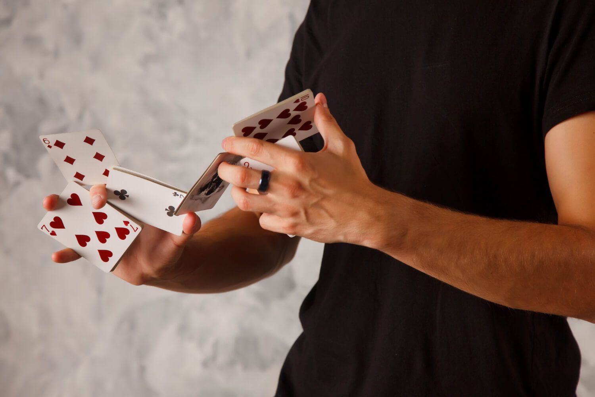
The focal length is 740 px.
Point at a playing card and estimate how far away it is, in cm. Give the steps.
Pixel: (90, 227)
Edge pixels: (55, 208), (127, 249)
Size in pixels = √((127 − 55)² + (249 − 208)²) = 83 px
Actual size ≈ 9.0 cm
Distance from the camera = focal length × actual size / size in pixels = 740 × 9.0 / 83 = 80.2 cm
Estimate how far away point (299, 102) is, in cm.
69.9
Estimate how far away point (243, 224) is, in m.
0.981
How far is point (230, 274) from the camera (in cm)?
95.3
